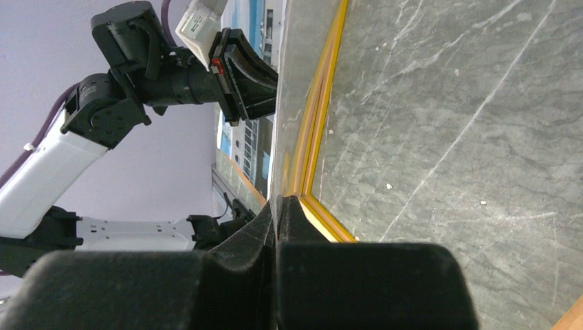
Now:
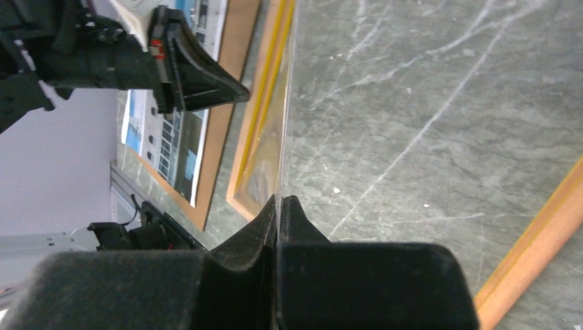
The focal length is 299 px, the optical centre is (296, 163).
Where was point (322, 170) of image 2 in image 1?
[374, 165]
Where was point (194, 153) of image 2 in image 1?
[268, 154]
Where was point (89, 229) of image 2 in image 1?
[187, 220]
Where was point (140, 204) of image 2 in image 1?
[231, 201]
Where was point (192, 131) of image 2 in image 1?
[266, 134]
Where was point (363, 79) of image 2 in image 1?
[408, 66]
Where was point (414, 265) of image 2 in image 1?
on the gripper
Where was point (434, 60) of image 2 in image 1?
[484, 33]
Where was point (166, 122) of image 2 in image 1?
[247, 127]
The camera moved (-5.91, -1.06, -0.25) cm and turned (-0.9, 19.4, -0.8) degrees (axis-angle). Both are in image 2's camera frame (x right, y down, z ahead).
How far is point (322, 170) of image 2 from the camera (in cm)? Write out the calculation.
Same point in image 1: (374, 165)
Lens distortion: small
Without the rotation = (374, 165) rotated by (0.9, -19.4, 0.8) degrees = (271, 161)
Disparity in x = 271 - 322 = -51 px
Pixels from centre = 271 - 296 = -25 px
Depth = (focal length * move right - pixels from centre * move ahead) / disparity = (299 * (-5.91) - (-25) * (-0.25)) / (-51) = (-1767.09 - 6.25) / (-51) = -1773.34 / (-51) = 34.8 cm
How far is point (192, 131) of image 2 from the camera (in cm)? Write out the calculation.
Same point in image 1: (266, 134)
Lens distortion: small
Without the rotation = (266, 134) rotated by (0.9, -19.4, 0.8) degrees = (156, 125)
Disparity in x = 156 - 192 = -36 px
Pixels from centre = 156 - 296 = -140 px
Depth = (focal length * move right - pixels from centre * move ahead) / disparity = (299 * (-5.91) - (-140) * (-0.25)) / (-36) = (-1767.09 - 35) / (-36) = -1802.09 / (-36) = 50.1 cm
